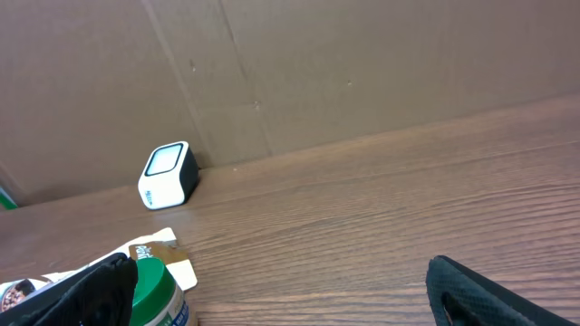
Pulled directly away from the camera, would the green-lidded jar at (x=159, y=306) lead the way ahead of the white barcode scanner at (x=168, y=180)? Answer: no
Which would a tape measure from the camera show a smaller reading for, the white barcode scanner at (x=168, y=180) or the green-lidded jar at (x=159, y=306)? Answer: the green-lidded jar
